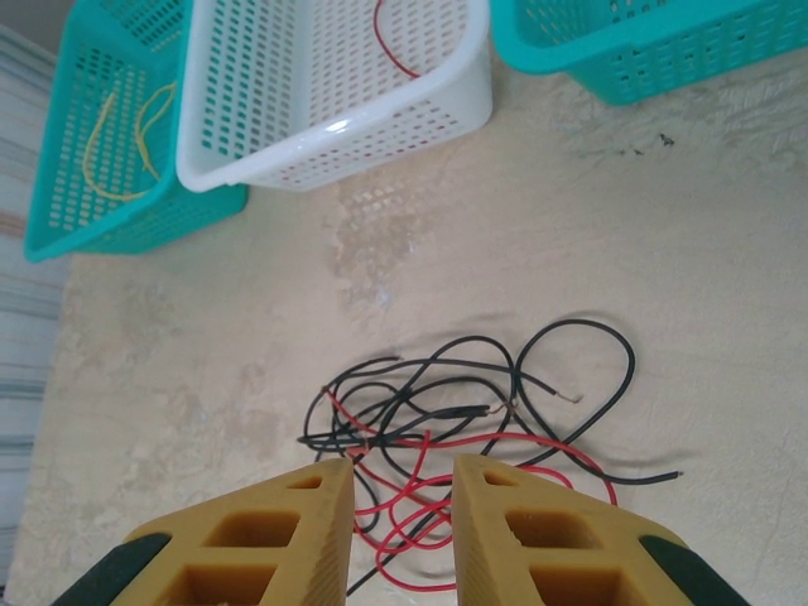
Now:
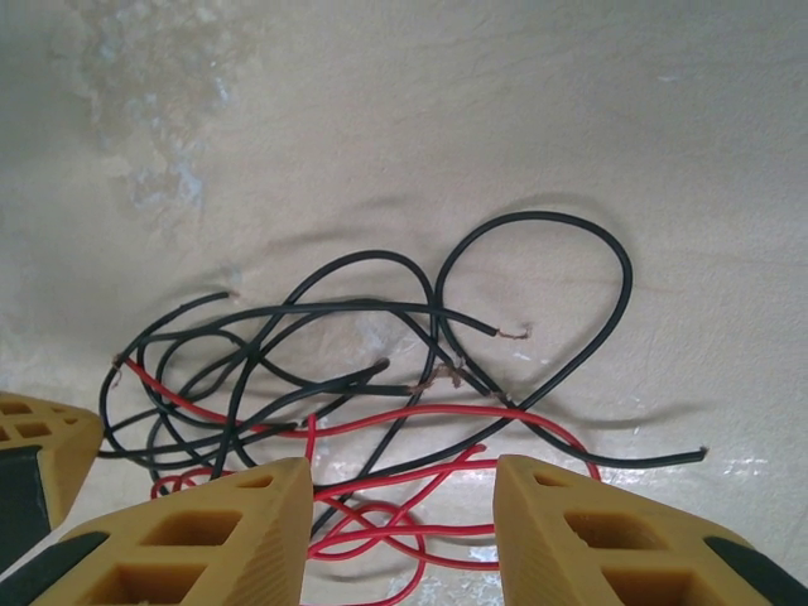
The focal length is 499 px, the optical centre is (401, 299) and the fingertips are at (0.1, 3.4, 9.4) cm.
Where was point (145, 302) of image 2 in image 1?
[341, 362]
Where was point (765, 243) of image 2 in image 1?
[720, 349]
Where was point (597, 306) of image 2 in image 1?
[615, 382]
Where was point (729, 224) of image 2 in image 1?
[697, 337]
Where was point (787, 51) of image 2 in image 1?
[724, 243]
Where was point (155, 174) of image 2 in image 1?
[364, 289]
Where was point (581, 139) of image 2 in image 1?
[608, 283]
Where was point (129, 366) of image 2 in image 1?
[328, 395]
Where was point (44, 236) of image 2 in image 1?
[292, 320]
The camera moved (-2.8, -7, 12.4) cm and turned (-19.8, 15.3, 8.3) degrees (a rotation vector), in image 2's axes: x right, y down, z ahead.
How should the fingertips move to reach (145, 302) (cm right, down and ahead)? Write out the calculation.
Same point in image 1: (341, 362)
Lens distortion: small
Corrected for the turn = (341, 362) rotated by (19.8, -15.3, -8.3) degrees = (193, 205)
Disparity in y = 205 − 302 = -97 px
Pixels from centre = 205 − 299 = -94 px
Depth = (focal length × move down − pixels from centre × move ahead) / disparity = (499 × (-7) − (-94) × 12.4) / (-97) = (-3493 − (-1165.6)) / (-97) = -2327.4 / (-97) = 24.0 cm
Right of the camera = (x − centre x) × depth / focal length = (145 − 401) × 24.0 / 499 = -12.3 cm
Down from the camera = (y − centre y) × depth / focal length = (302 − 299) × 24.0 / 499 = 0.1 cm
Offset = (right, down, depth) − fingertips = (-12.3, 0.1, 24.0) − (0.1, 3.4, 9.4) = (-12.4, -3.3, 14.6) cm
Between the fingers? no
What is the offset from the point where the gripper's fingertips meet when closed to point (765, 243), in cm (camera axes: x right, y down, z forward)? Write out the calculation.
Same point in image 1: (720, 349)
Lens distortion: small
Corrected for the turn = (720, 349) rotated by (19.8, -15.3, -8.3) degrees = (555, 144)
Disparity in x = 555 − 765 = -210 px
Pixels from centre = 555 − 401 = 154 px
Depth = (focal length × move right − pixels from centre × move ahead) / disparity = (499 × (-2.8) − 154 × 12.4) / (-210) = (-1397.2 − 1909.6) / (-210) = -3306.8 / (-210) = 15.7 cm
Right of the camera ≈ 11.6 cm
Down from the camera ≈ -1.8 cm
Offset = (right, down, depth) − fingertips = (11.6, -1.8, 15.7) − (0.1, 3.4, 9.4) = (11.5, -5.2, 6.3) cm
Between the fingers? no
